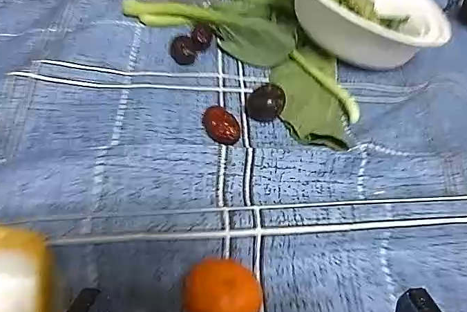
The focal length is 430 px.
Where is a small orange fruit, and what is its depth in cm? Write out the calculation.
Location: (223, 297)
Edges: (185, 280), (259, 308)
Size in pixels = √((259 − 185)² + (308 − 280)²) = 79 px
Actual size ≈ 3.6 cm
Distance from the camera = focal length × actual size ÷ size in pixels = 430 × 3.6 ÷ 79 = 19.6 cm
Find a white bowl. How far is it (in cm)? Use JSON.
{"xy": [365, 43], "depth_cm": 30.5}
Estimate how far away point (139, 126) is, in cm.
27.0
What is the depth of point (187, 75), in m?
0.310
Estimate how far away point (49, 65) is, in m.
0.294
